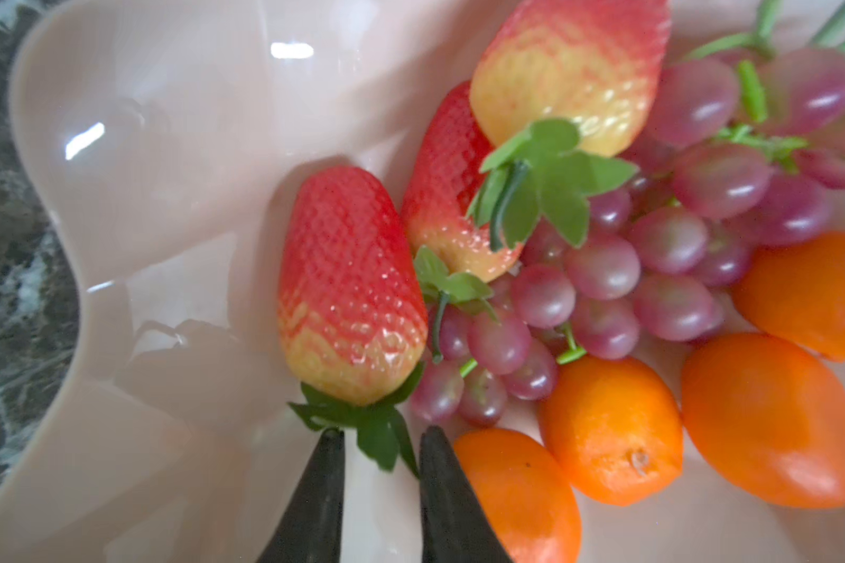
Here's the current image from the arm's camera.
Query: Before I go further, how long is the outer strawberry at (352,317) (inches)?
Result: 2.3 in
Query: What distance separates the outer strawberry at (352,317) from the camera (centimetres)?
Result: 8.6 cm
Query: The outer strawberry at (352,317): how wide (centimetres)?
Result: 3.7 cm
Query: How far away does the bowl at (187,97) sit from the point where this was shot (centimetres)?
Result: 7.4 cm
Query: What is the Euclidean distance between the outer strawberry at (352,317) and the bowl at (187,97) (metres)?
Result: 0.058 m
